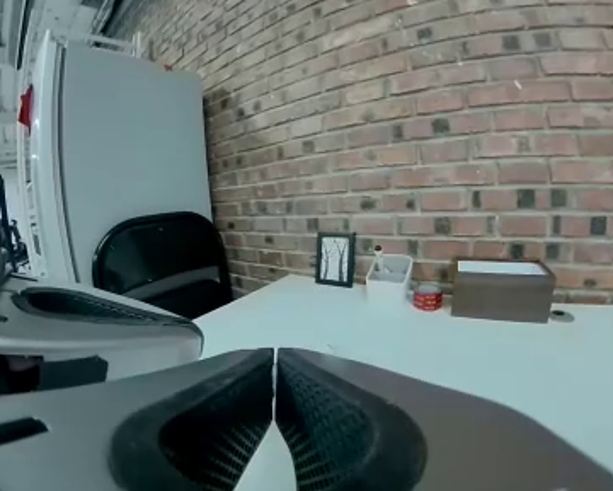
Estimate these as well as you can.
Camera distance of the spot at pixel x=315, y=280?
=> ~75.2 centimeters
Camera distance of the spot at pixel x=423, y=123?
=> ~55.0 centimeters
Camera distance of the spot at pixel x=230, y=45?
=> ~77.8 centimeters
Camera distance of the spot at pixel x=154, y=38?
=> ~102.5 centimeters
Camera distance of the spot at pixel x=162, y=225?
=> ~67.9 centimeters
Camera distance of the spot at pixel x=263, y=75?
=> ~74.2 centimeters
